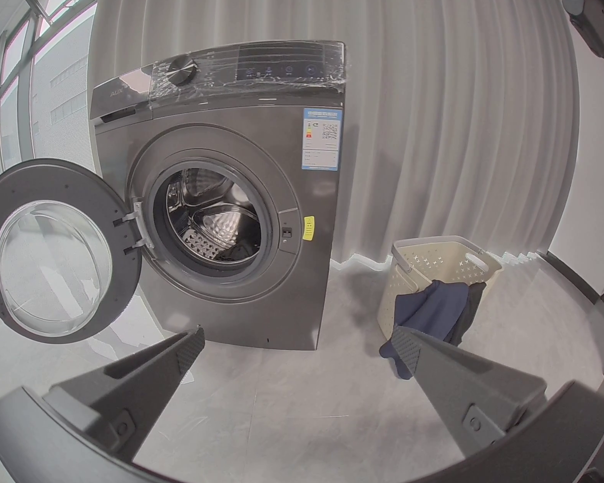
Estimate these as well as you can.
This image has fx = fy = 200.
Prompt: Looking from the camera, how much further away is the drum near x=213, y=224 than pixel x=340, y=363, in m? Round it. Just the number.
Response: 0.14

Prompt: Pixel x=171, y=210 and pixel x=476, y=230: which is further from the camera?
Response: pixel x=476, y=230

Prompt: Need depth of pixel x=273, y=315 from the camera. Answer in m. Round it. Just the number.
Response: 0.55

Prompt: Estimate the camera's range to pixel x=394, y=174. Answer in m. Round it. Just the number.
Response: 0.88

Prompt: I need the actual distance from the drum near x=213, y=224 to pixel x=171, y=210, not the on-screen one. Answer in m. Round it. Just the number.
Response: 0.17

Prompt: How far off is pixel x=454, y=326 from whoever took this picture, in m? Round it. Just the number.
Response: 0.47

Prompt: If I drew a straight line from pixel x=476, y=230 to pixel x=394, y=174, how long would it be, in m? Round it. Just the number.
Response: 0.81

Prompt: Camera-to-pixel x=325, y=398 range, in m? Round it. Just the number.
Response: 0.51

